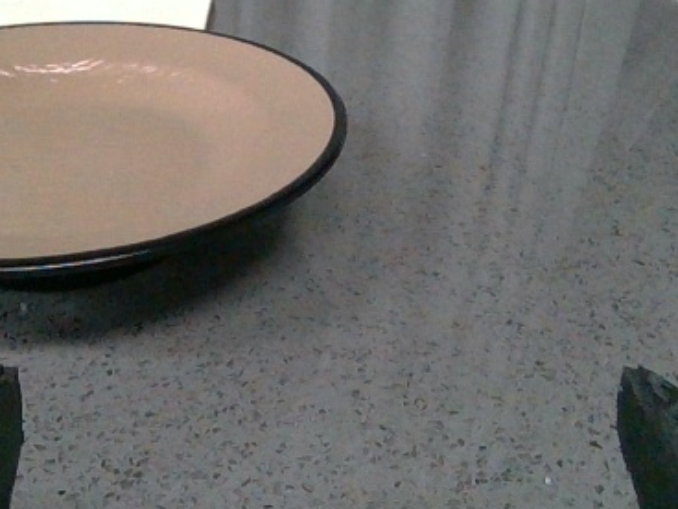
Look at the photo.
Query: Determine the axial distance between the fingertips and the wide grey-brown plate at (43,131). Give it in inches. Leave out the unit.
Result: 9.1
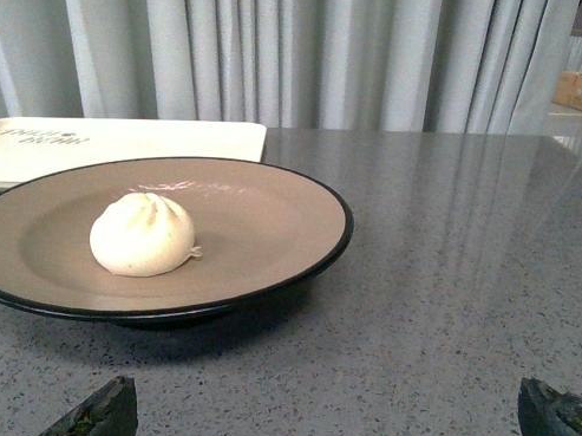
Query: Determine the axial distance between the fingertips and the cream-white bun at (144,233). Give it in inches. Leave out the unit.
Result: 6.1
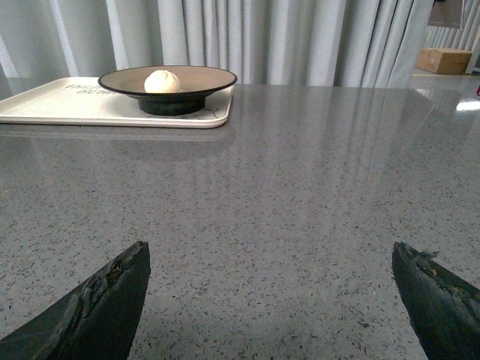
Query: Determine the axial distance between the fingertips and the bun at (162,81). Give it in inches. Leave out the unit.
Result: 15.9
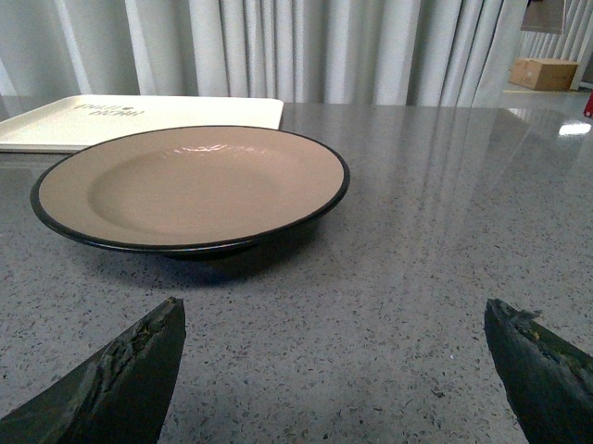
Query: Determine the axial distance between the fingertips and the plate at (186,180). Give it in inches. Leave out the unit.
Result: 8.9
